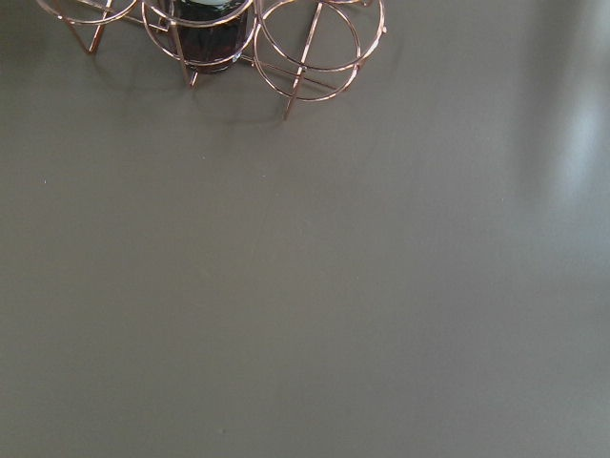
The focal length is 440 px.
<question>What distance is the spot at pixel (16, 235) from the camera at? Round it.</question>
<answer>37 cm</answer>
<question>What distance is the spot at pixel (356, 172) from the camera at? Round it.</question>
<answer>42 cm</answer>
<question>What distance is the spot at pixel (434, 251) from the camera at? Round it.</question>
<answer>44 cm</answer>
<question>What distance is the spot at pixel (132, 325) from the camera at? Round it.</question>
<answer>38 cm</answer>
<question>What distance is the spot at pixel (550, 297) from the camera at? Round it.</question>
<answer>46 cm</answer>
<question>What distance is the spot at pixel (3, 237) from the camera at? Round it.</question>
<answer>36 cm</answer>
